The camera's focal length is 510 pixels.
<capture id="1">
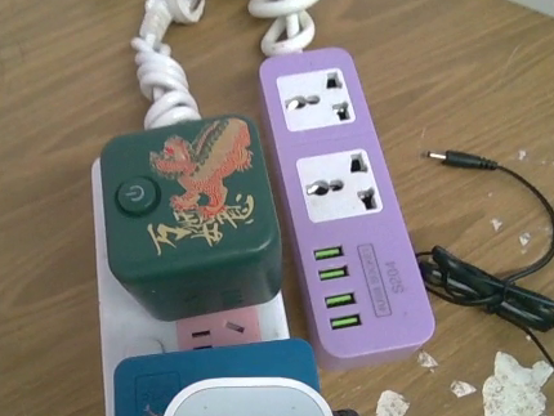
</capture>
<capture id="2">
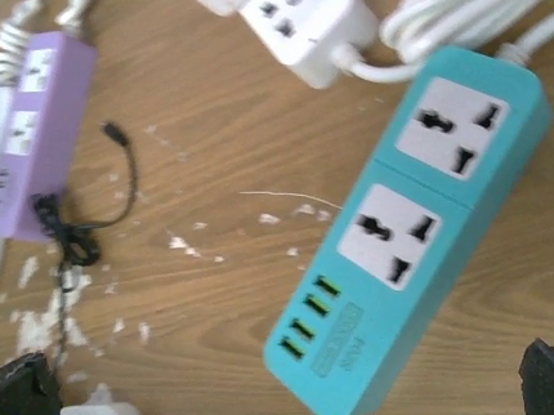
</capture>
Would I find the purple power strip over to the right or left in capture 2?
Left
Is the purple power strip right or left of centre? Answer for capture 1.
Right
